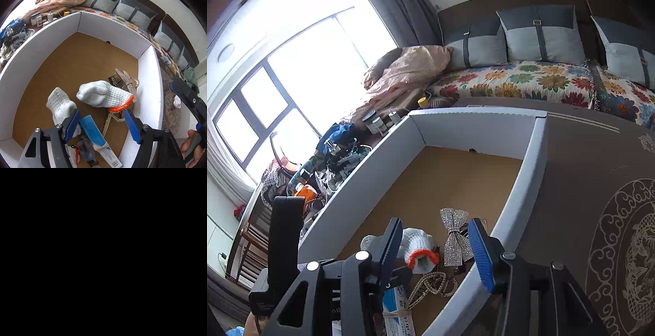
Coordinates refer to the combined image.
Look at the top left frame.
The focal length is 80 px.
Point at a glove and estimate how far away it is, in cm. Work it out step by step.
Pixel: (103, 95)
Endpoints: (100, 107), (110, 84)
Size in the image = √((110 − 100)² + (107 − 84)²) = 25 px
True size ≈ 4.4 cm
Distance from the camera = focal length × true size / size in the image = 80 × 4.4 / 25 = 14.1 cm
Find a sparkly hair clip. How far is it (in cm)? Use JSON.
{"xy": [127, 80], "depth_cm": 16.7}
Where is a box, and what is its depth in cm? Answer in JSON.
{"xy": [42, 42], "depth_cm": 13.0}
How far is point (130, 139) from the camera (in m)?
0.158
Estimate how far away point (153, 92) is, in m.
0.155
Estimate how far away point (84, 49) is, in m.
0.232
